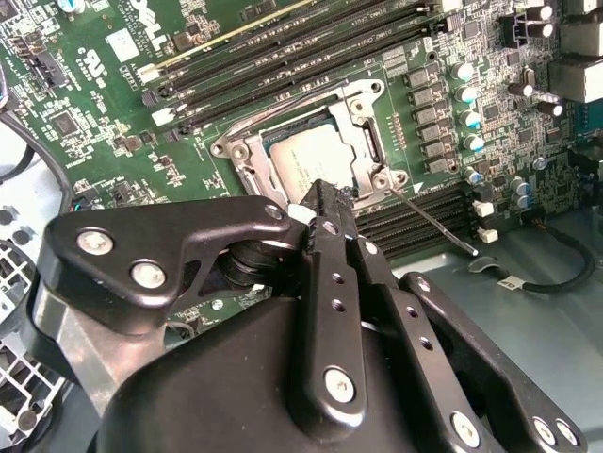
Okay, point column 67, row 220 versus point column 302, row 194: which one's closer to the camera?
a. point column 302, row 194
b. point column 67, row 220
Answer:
b. point column 67, row 220
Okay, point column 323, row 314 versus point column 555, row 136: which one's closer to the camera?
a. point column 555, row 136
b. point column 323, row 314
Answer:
b. point column 323, row 314
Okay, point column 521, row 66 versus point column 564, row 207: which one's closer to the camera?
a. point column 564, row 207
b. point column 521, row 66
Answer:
b. point column 521, row 66
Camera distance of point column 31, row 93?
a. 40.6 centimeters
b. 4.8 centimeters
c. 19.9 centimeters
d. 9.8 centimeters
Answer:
c. 19.9 centimeters
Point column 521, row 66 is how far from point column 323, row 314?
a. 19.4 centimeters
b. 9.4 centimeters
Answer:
a. 19.4 centimeters
